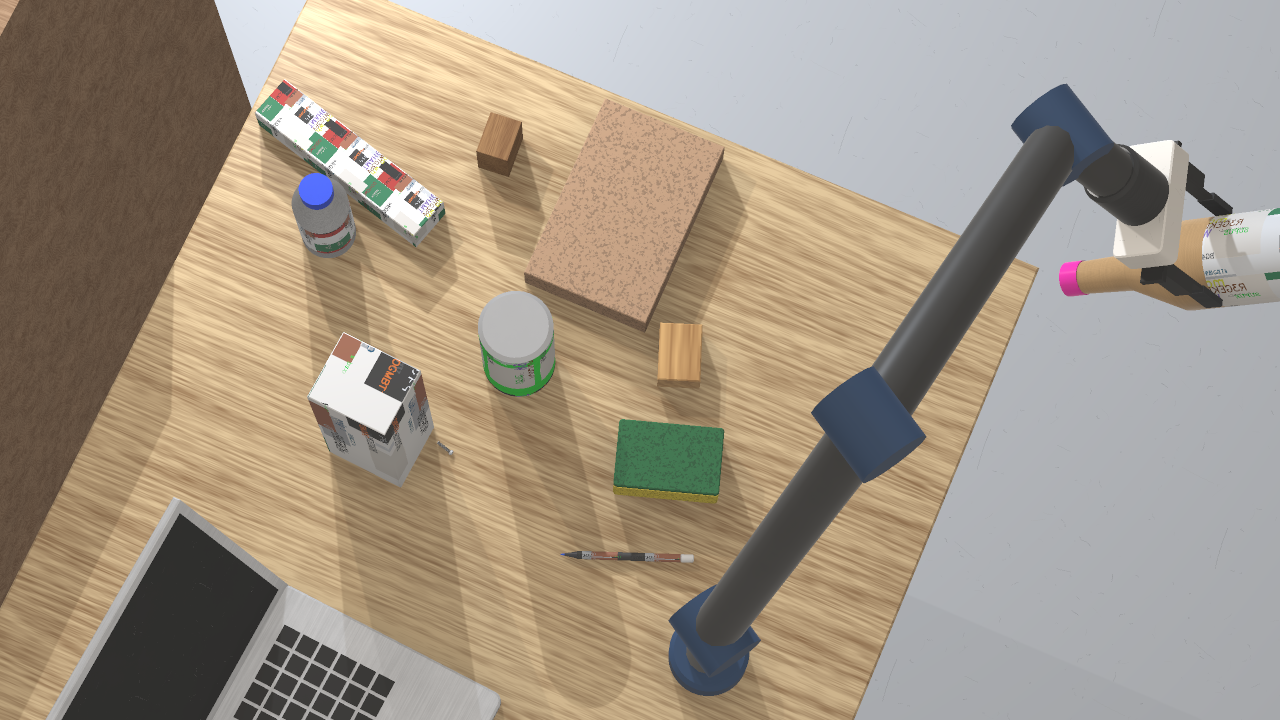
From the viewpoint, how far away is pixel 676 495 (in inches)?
94.01

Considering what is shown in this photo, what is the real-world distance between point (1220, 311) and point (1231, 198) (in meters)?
0.150

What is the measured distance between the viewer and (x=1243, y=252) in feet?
7.099

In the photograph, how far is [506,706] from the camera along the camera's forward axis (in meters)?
2.356

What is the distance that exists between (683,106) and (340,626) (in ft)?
3.941

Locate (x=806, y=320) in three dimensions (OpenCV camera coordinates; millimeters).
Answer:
(153, -36, 2456)

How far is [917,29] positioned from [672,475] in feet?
3.954

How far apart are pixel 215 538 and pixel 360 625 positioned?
174 millimetres

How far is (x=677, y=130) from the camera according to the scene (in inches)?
97.20

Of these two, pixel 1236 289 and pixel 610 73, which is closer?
pixel 1236 289

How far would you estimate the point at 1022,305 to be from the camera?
2463 mm

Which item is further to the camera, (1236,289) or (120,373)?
(120,373)

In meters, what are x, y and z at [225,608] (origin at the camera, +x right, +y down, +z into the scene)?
(-0.357, 0.214, 2.300)

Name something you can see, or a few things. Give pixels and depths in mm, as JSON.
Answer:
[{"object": "pen", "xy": [631, 556], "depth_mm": 2386}, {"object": "block", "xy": [679, 355], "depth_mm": 2418}]

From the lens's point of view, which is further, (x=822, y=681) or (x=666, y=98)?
(x=666, y=98)

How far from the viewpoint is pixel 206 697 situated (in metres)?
2.318

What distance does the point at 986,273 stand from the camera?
74.67 inches

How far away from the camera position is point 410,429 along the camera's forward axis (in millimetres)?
2316
